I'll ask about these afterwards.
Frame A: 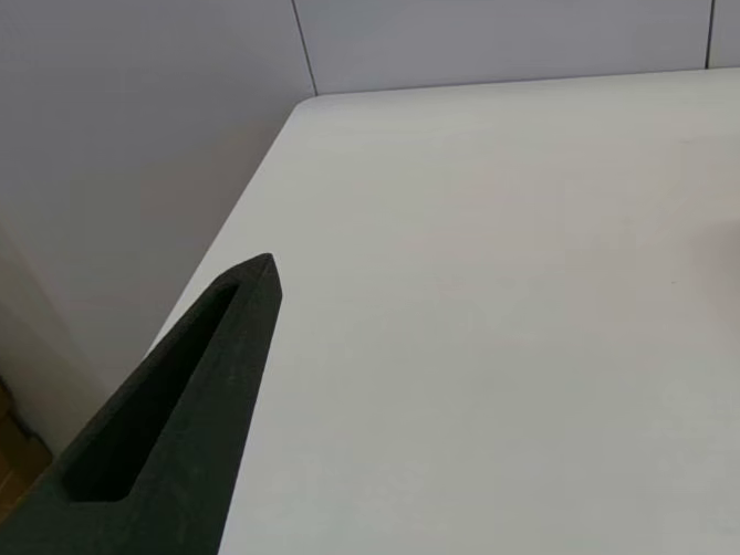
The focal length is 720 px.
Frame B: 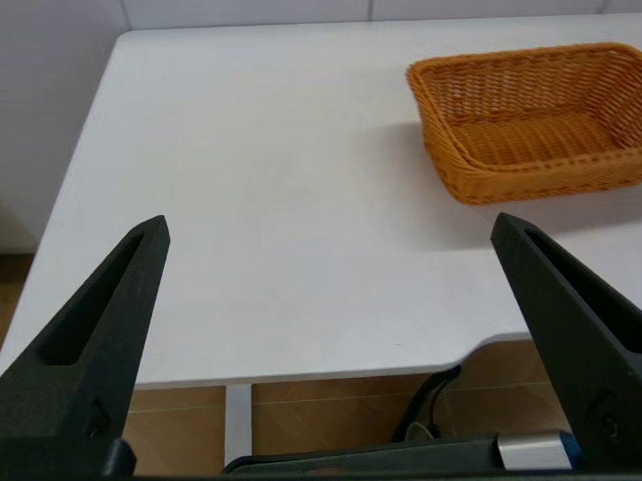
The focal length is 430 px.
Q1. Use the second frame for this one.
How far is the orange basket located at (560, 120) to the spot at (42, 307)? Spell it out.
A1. Sixty-three centimetres

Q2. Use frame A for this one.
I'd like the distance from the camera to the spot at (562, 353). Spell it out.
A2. Forty centimetres

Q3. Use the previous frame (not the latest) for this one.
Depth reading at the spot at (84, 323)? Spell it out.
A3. One hundred three centimetres

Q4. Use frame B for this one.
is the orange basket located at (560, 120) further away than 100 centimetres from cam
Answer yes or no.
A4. No

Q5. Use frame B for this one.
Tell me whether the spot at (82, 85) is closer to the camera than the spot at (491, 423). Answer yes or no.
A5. Yes

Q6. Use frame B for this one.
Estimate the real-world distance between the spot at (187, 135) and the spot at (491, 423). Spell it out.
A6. Ninety centimetres

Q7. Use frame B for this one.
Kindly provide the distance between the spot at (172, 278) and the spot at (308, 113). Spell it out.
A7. Twenty-nine centimetres

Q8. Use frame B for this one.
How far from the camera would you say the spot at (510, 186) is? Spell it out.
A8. Forty-four centimetres

